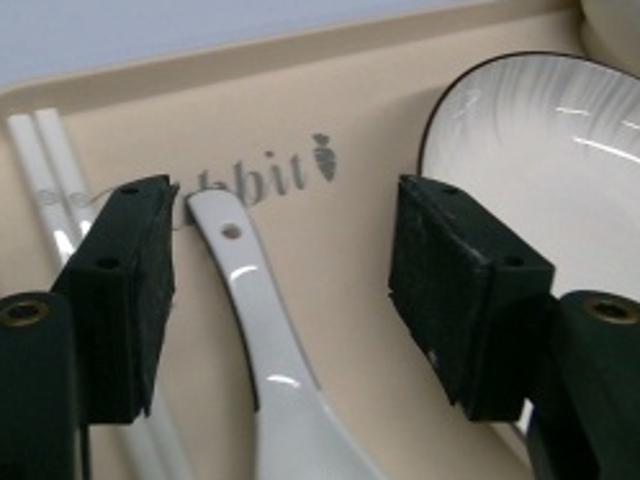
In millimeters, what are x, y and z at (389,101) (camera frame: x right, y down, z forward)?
(27, -56, 229)

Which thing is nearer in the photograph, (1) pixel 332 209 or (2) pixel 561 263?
(1) pixel 332 209

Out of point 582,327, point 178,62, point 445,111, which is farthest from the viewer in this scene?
point 445,111

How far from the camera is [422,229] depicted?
10.1 centimetres

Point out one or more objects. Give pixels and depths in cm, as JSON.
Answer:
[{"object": "handle", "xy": [242, 286], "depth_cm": 16.4}]

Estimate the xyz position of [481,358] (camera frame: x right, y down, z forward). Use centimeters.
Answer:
(2.3, 1.7, 8.6)

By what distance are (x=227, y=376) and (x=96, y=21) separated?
0.135 metres

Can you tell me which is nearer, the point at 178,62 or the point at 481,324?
the point at 481,324

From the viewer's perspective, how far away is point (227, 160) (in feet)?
0.607

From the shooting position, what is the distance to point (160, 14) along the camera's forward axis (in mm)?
205

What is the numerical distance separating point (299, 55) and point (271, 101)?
0.025 metres

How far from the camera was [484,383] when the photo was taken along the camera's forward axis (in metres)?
0.087

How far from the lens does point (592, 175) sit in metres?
0.256

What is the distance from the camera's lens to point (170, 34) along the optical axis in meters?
0.203

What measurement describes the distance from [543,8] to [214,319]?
248 mm

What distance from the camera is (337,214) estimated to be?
7.64 inches

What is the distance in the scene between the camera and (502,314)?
0.083 meters

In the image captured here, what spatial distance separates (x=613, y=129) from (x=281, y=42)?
0.150 metres
